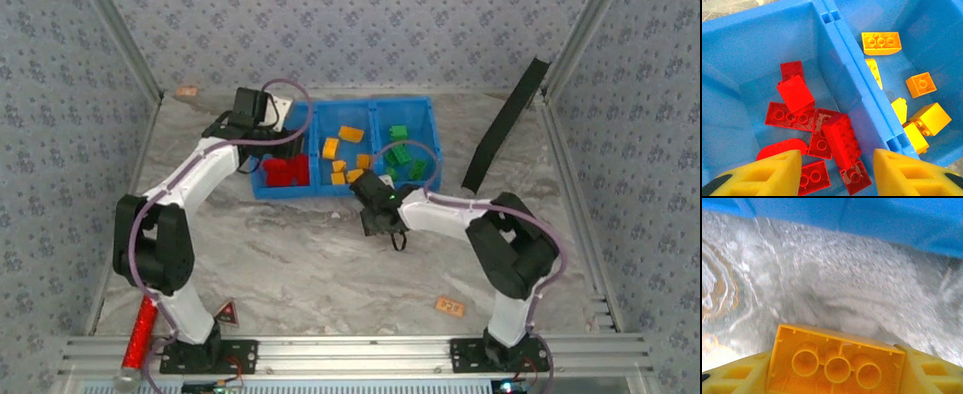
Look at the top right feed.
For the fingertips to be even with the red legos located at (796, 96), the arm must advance 10 centimetres.
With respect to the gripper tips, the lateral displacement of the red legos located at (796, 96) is 5 centimetres left.
